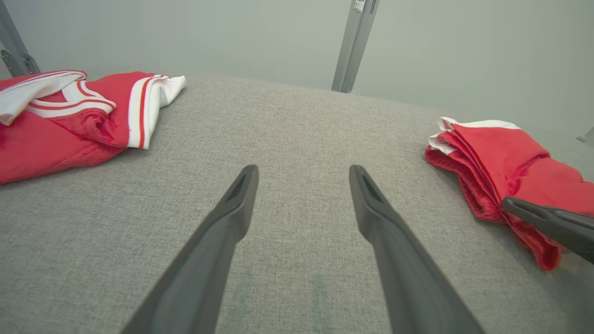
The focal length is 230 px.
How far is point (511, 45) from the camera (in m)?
0.631
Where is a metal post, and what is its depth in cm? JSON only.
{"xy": [359, 22], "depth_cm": 61.5}
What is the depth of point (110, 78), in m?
0.264
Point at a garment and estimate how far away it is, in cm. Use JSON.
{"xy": [502, 165], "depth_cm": 21.3}
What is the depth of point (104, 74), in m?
0.352
